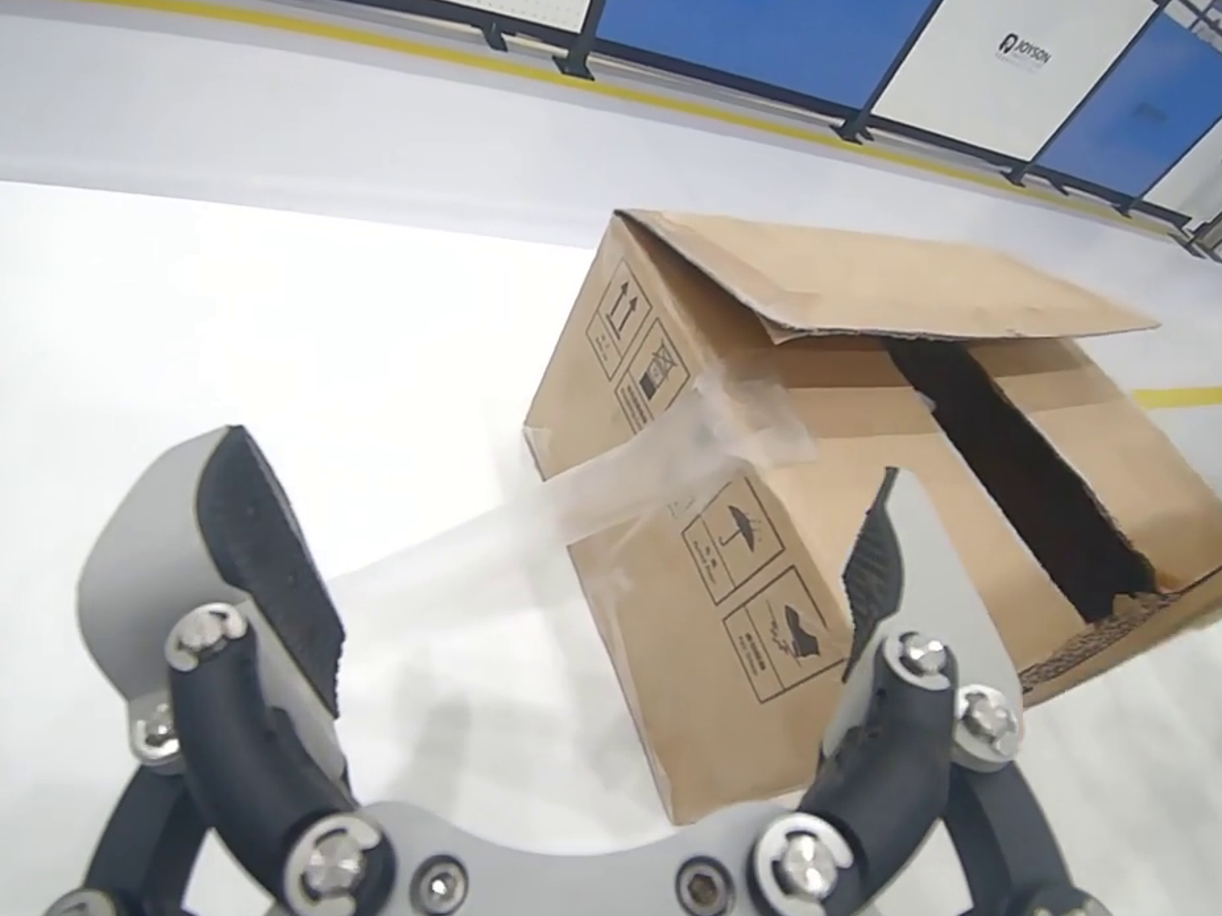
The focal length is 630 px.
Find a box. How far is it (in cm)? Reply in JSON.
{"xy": [720, 596], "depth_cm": 23.7}
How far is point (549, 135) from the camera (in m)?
2.001
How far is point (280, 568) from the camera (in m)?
0.101
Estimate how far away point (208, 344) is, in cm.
36.7
